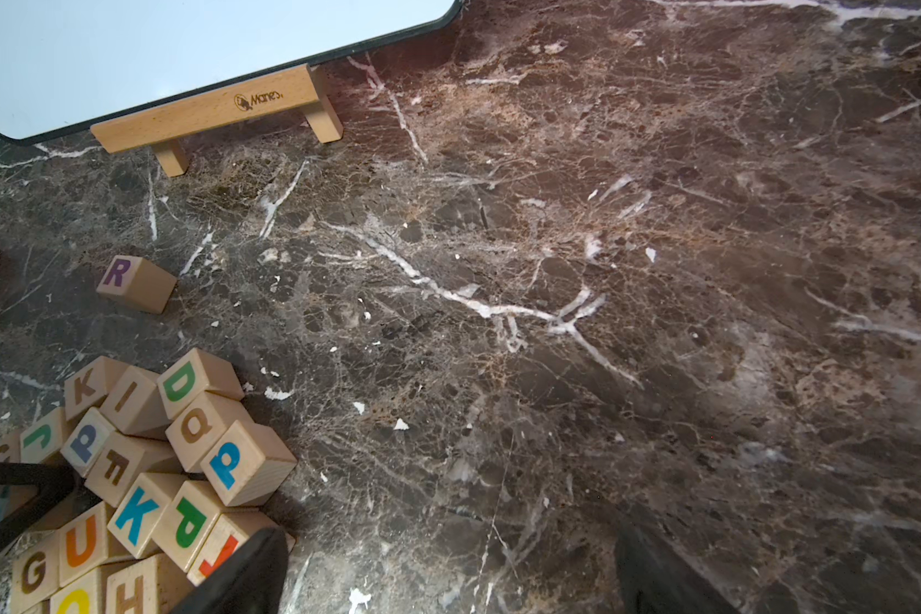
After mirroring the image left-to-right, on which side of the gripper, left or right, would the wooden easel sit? right
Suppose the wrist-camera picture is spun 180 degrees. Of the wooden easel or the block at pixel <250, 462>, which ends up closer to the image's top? the block
